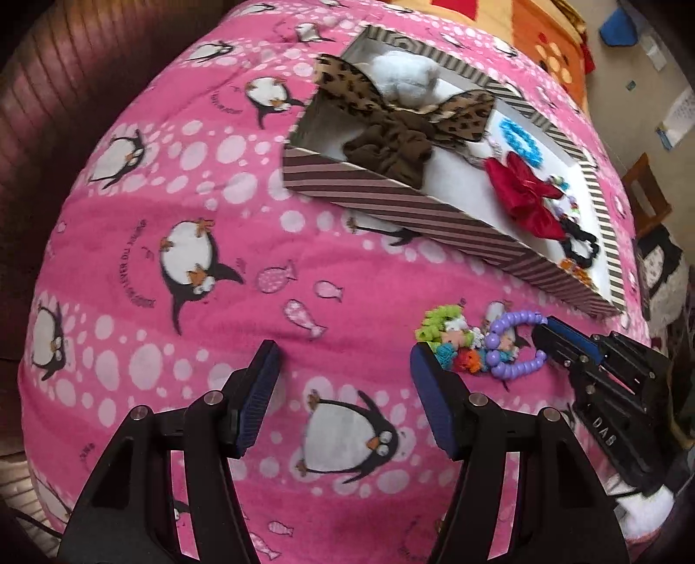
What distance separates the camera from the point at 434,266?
15.4cm

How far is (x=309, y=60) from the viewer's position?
0.185 meters

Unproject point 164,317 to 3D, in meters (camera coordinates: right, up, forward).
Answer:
(-0.091, -0.017, 0.113)

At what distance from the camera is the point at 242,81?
15.8 centimetres

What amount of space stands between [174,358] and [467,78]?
0.363 metres

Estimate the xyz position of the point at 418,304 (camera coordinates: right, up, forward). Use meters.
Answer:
(0.042, -0.011, 0.146)

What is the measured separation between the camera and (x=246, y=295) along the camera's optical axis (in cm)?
12.6

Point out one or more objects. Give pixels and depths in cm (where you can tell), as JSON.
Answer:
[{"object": "colourful bracelet", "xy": [448, 336]}, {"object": "box", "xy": [391, 200], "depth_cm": 13.0}]

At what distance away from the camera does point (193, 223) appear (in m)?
0.128

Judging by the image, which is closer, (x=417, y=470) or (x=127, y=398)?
(x=127, y=398)

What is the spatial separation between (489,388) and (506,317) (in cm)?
4.8

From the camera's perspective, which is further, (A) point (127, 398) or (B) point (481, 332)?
(B) point (481, 332)

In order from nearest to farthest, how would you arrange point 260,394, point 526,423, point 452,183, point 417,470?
1. point 526,423
2. point 260,394
3. point 417,470
4. point 452,183

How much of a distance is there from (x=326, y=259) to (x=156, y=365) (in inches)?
4.17

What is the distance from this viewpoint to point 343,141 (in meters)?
0.161

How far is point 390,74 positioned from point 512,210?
0.128 m

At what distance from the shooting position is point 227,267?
0.418 ft

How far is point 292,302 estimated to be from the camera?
131 millimetres
